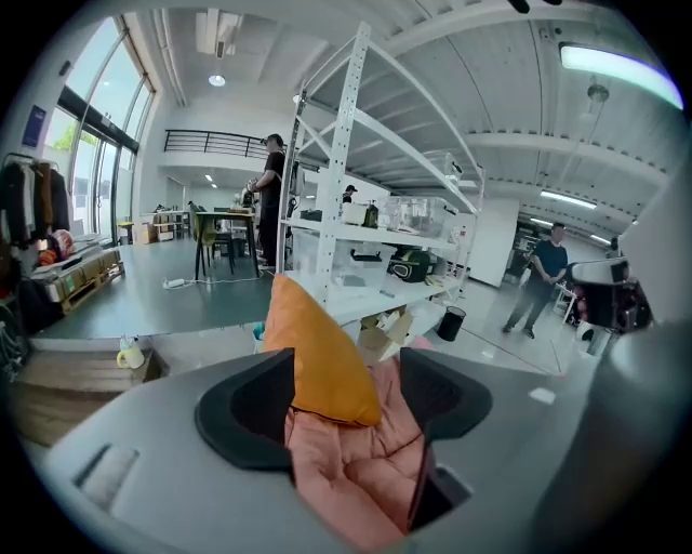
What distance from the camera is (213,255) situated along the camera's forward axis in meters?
2.190

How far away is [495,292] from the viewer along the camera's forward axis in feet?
11.951

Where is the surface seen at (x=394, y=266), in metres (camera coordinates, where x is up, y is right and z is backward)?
(0.051, 0.404, -1.403)

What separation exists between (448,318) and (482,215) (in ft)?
14.856

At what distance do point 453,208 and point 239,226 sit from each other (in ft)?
11.531

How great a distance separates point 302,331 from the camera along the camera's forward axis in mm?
319

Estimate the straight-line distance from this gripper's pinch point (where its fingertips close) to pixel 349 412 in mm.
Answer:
383

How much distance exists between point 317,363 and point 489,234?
5.906 meters

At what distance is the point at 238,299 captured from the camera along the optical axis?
130.0cm

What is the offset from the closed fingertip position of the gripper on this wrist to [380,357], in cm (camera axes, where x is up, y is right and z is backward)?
(-46.9, 18.6, -81.1)

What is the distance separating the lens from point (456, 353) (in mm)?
1430

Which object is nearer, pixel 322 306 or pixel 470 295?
pixel 322 306

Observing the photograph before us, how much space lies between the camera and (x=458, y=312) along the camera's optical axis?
161.1 centimetres

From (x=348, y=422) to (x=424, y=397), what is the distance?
452 mm

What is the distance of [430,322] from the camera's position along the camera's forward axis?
5.337 feet

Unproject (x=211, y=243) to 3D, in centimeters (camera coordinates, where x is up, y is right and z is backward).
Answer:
(31.5, -151.5, -148.1)

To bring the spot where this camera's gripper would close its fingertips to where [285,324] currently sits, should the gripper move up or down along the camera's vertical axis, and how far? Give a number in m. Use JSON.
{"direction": "down", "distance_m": 0.057}

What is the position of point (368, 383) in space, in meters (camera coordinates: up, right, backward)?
(-0.334, 0.059, -0.431)

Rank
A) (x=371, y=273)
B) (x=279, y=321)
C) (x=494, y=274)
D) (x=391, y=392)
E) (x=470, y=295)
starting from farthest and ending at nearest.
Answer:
(x=494, y=274) → (x=470, y=295) → (x=371, y=273) → (x=391, y=392) → (x=279, y=321)

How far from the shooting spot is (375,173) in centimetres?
109.6

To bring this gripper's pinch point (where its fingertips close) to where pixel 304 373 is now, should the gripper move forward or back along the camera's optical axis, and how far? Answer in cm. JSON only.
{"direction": "forward", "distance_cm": 14.1}

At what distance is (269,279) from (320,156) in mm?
1454

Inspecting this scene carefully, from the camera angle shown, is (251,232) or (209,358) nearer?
(209,358)

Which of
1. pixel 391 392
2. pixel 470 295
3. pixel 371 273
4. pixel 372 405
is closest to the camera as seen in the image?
pixel 372 405

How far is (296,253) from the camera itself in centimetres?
104.2

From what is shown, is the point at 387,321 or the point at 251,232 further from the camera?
the point at 251,232

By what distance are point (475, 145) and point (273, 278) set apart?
3522 millimetres
